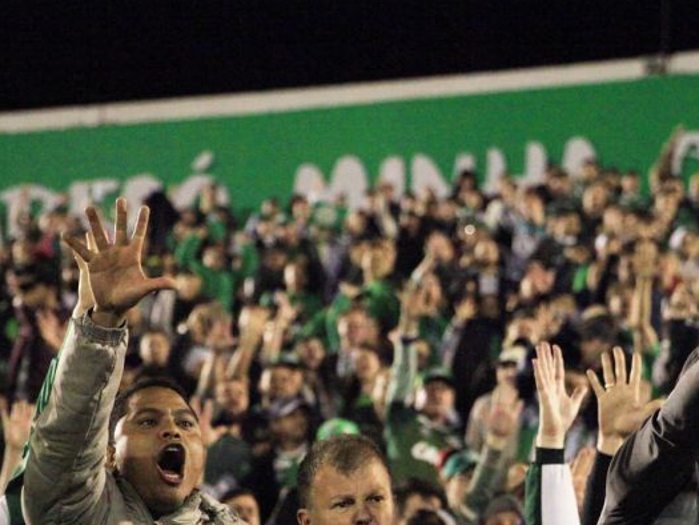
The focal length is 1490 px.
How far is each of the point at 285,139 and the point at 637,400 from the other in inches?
347

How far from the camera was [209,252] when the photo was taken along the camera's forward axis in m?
11.6

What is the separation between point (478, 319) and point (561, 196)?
86.9 inches

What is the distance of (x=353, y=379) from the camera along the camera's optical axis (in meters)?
8.27

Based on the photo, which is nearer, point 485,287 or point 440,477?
point 440,477

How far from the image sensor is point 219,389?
8417 millimetres

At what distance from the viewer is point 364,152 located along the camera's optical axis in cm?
1211

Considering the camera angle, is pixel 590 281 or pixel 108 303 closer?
pixel 108 303

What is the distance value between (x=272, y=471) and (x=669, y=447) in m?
4.32

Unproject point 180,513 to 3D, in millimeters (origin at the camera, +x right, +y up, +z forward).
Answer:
(-417, -620, 3708)

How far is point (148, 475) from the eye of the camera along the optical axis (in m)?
3.70

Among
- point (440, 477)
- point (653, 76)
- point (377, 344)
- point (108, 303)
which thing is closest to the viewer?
point (108, 303)

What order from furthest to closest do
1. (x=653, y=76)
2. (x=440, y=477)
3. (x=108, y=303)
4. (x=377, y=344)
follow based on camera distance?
(x=653, y=76)
(x=377, y=344)
(x=440, y=477)
(x=108, y=303)

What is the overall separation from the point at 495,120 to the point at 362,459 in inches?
349

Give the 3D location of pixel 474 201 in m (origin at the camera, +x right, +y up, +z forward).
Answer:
(0.95, 0.46, 11.29)

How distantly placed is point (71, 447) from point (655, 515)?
4.43 feet

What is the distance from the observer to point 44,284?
1104 cm

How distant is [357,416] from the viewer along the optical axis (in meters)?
8.08

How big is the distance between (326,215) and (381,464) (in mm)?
8675

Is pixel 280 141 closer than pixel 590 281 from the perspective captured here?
No

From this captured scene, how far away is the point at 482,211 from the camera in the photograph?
11.2 m

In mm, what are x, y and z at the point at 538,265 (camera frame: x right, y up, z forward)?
(1249, -20, 9830)

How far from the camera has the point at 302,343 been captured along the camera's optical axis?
357 inches
